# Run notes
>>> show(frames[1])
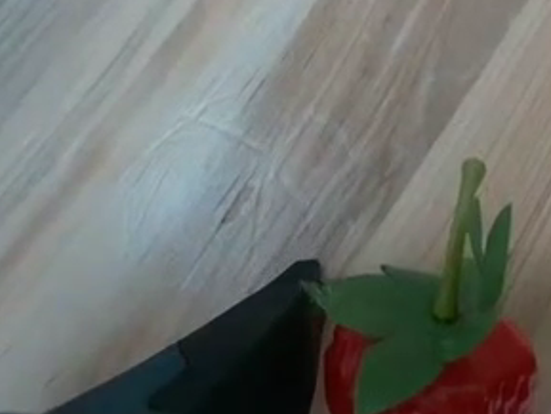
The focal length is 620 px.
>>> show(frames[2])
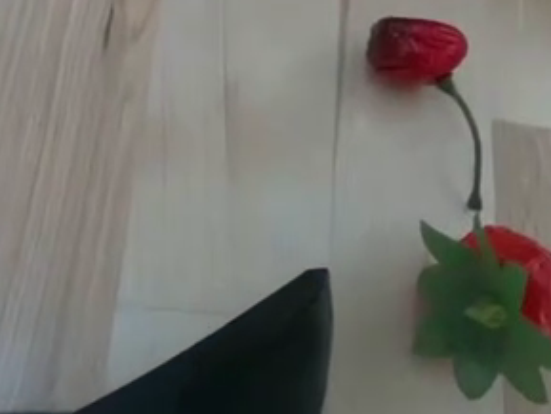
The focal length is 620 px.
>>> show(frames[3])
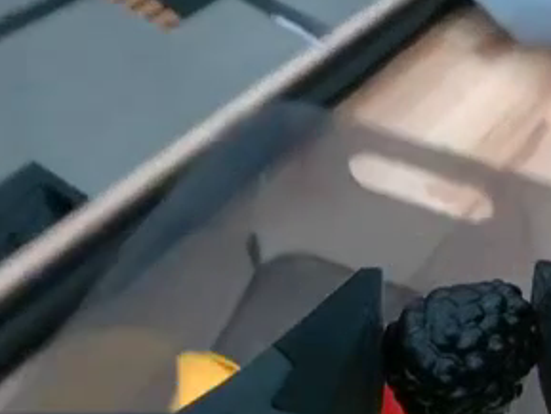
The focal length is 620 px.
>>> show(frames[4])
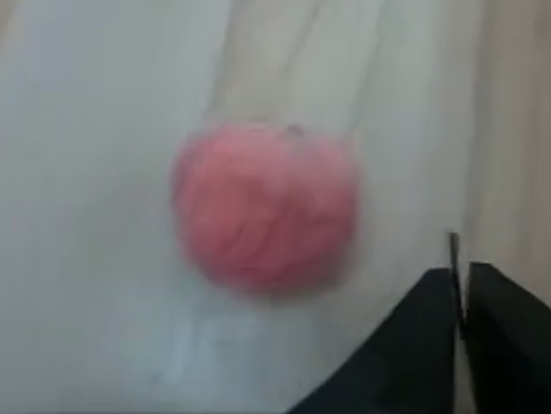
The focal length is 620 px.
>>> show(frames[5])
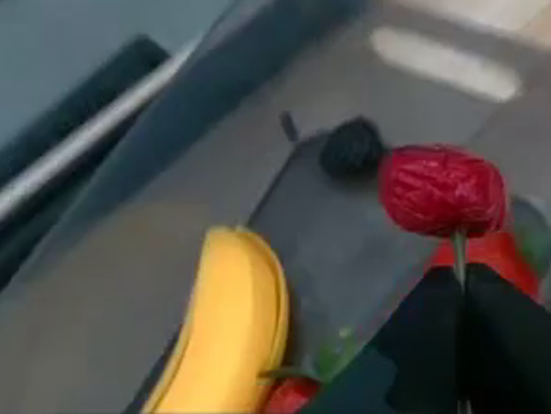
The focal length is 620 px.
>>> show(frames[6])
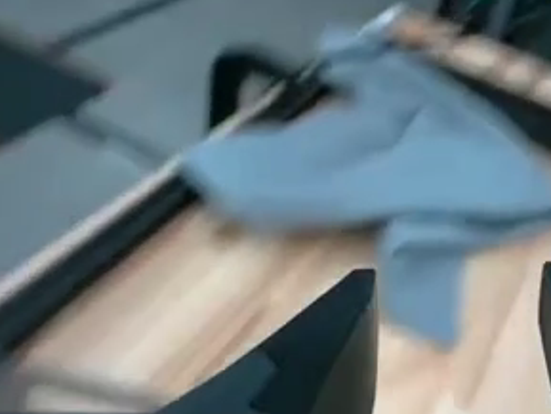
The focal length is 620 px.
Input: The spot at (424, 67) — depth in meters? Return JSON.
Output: {"result_m": 0.681}
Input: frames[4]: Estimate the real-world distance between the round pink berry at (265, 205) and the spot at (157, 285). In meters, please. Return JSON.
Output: {"result_m": 0.033}
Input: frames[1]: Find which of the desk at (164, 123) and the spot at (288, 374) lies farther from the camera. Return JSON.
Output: {"result": "desk at (164, 123)"}
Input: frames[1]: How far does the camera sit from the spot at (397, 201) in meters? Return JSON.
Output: {"result_m": 0.105}
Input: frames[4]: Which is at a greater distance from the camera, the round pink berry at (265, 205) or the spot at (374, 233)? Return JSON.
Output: {"result": "spot at (374, 233)"}
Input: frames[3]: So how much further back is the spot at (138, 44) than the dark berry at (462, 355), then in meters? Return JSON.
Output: {"result_m": 1.693}
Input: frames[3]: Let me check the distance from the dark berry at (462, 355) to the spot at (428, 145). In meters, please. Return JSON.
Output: {"result_m": 0.140}
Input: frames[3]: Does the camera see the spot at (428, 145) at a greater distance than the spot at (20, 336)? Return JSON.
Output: {"result": false}
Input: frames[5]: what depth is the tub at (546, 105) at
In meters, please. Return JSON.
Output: {"result_m": 0.196}
